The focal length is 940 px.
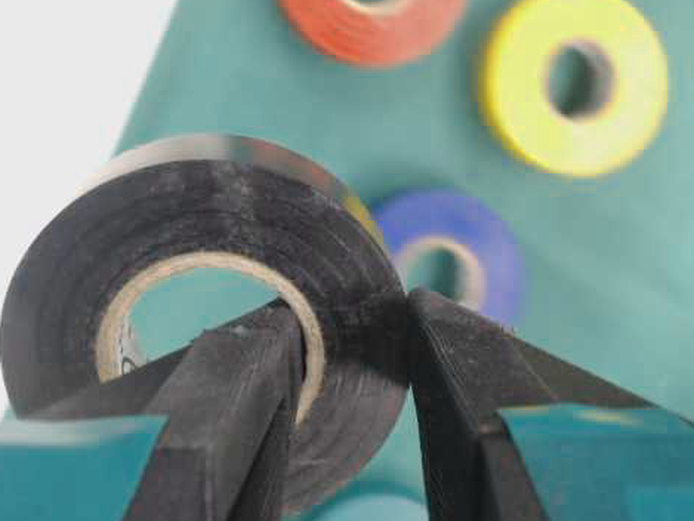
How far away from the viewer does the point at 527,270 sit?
0.414m

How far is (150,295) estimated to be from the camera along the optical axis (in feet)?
1.254

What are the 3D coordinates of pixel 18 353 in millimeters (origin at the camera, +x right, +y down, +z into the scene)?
(-46, 13, 131)

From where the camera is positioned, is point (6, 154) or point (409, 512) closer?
point (6, 154)

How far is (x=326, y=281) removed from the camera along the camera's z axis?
133 mm

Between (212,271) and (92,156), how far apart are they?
2.99 inches

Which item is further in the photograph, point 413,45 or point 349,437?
point 413,45

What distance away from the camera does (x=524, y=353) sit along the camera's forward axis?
10.1 cm

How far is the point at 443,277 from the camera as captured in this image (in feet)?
1.331

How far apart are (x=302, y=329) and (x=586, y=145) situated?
0.930 feet

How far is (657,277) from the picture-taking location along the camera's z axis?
0.426m

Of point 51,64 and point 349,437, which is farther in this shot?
point 51,64

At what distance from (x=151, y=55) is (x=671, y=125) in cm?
22.6

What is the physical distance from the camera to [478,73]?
1.306 feet

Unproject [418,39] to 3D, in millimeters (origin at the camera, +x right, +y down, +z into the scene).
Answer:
(28, -87, 373)

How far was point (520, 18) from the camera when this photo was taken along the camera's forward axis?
1.248ft

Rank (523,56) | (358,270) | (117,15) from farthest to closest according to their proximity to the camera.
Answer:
(523,56) > (117,15) > (358,270)

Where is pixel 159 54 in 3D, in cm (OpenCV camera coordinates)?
(-7.4, -8.1, 37.3)

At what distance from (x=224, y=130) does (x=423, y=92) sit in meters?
0.085

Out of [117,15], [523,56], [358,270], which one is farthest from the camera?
[523,56]

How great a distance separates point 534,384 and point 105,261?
0.065 metres

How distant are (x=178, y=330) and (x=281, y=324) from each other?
27.6 cm

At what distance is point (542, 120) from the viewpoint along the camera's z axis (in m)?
0.387
